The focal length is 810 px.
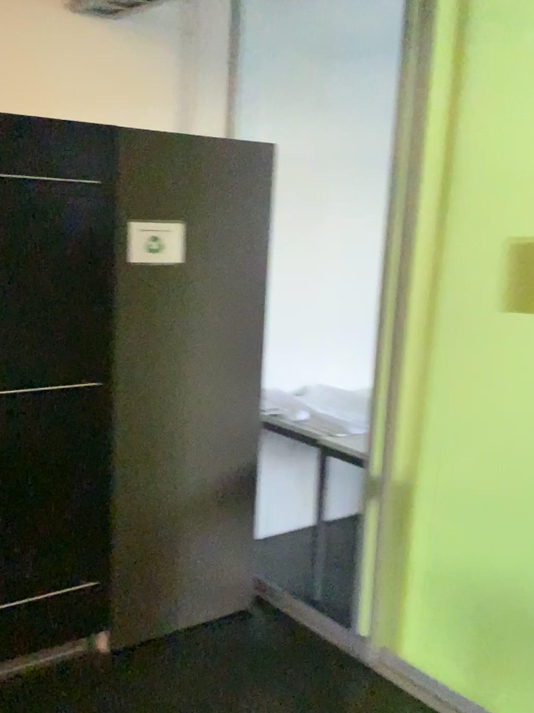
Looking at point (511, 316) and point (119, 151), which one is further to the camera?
point (119, 151)

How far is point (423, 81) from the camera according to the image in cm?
267

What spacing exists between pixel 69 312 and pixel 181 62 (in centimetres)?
140

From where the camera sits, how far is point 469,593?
8.74 feet

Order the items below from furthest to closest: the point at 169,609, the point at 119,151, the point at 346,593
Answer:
1. the point at 346,593
2. the point at 169,609
3. the point at 119,151

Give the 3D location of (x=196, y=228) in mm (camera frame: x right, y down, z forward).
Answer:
(-255, -463, 2945)

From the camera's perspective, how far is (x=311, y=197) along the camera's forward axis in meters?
4.09

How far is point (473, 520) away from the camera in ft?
8.63

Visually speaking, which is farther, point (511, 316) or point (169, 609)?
point (169, 609)

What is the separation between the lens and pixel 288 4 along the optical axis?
3.80 meters

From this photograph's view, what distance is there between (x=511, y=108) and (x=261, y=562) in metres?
2.54

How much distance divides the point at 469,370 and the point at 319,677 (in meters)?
1.23

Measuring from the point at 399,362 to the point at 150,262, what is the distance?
36.8 inches

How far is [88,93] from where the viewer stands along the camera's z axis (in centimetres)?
322

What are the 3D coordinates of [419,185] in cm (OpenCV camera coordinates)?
(50, -56, 272)

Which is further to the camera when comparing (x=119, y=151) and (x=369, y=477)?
(x=369, y=477)

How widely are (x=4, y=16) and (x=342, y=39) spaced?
1721 millimetres

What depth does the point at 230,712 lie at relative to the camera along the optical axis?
266 cm

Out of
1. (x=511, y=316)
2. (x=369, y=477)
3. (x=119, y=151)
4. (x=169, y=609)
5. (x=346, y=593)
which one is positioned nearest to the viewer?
(x=511, y=316)

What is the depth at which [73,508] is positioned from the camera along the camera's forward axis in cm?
282

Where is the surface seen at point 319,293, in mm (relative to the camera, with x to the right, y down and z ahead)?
(271, -325, 4236)

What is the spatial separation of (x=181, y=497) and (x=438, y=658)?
109 cm

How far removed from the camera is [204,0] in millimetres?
3496
